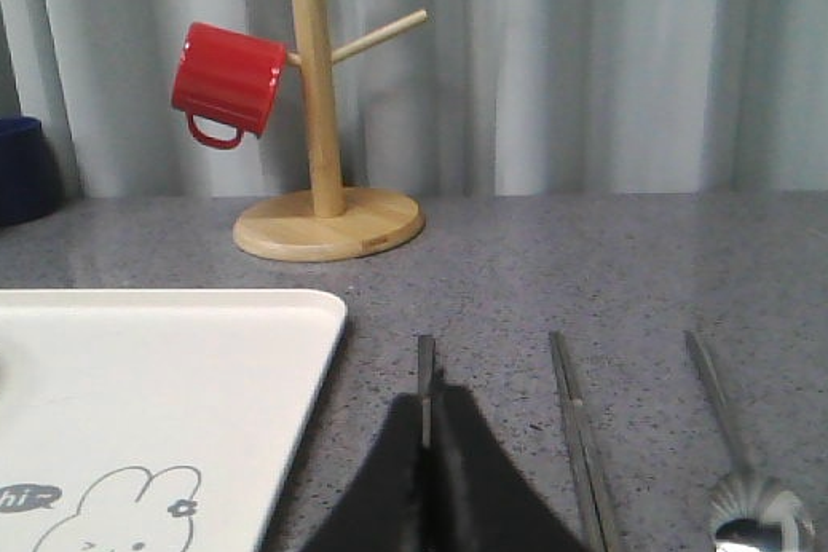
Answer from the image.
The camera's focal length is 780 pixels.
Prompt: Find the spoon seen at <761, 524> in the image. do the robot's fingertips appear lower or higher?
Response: Higher.

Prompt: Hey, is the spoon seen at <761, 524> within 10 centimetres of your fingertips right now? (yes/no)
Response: No.

